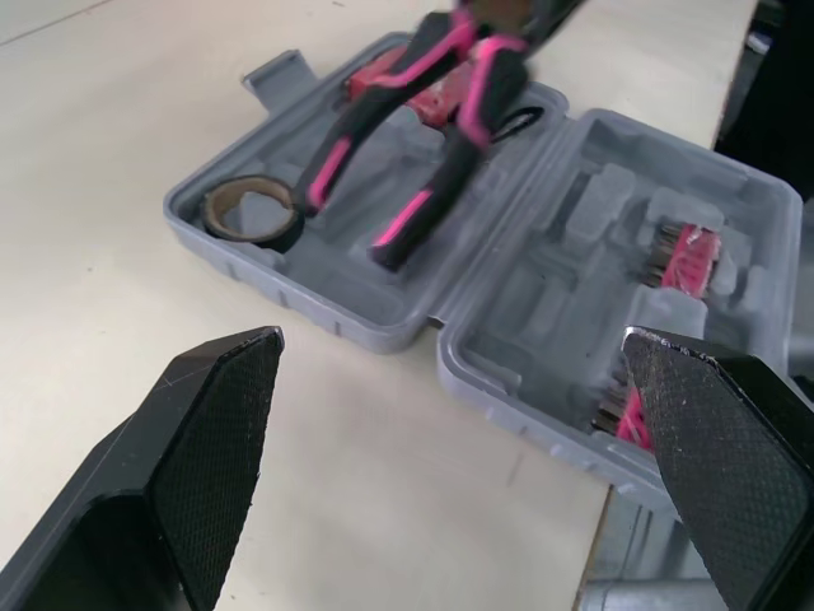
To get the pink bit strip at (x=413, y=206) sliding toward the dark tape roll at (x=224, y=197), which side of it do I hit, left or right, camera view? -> right
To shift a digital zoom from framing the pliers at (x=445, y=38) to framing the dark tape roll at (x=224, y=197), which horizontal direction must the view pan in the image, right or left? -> left
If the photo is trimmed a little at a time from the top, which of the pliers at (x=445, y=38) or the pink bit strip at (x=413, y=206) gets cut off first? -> the pliers
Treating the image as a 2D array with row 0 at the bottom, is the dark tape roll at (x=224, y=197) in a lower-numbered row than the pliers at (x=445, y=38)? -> yes
